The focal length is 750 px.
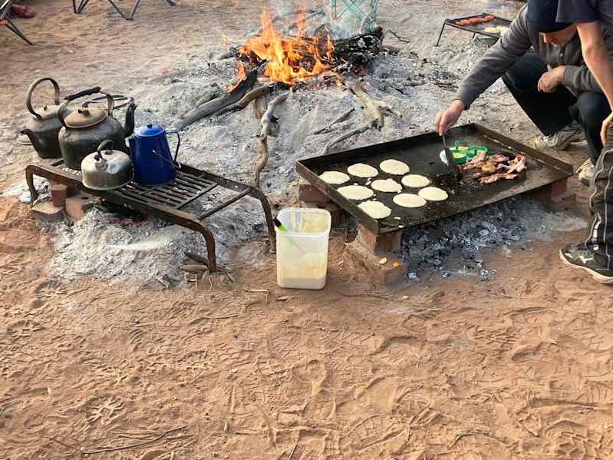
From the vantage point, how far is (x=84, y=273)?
3.68 metres

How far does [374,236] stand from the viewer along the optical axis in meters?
3.57

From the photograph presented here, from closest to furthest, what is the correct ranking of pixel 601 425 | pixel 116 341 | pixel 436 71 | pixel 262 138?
pixel 601 425 < pixel 116 341 < pixel 262 138 < pixel 436 71

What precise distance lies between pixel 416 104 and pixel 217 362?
102 inches

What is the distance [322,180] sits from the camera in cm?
384

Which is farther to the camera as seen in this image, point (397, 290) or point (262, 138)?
point (262, 138)

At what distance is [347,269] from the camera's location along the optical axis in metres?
3.65

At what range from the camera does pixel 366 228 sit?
3.58 metres

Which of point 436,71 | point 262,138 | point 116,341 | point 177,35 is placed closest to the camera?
point 116,341

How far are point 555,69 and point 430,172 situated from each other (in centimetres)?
89

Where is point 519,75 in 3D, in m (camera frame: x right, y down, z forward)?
(1.27, -0.92, 4.36)

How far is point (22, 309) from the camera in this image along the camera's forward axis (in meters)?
3.46

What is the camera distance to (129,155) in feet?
12.7

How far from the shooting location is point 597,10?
2905mm

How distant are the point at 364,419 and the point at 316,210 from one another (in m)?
1.10

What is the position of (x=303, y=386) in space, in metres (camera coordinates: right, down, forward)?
(-0.01, 0.62, 2.98)

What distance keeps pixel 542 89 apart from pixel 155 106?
8.36 ft

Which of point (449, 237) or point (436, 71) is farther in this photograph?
point (436, 71)

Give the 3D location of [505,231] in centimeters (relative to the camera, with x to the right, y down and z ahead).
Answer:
(104, 1, 386)

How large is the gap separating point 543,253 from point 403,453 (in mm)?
1505

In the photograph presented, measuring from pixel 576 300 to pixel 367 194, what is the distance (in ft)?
3.77

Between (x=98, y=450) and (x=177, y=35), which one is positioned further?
(x=177, y=35)

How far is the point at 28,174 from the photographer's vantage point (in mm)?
4127
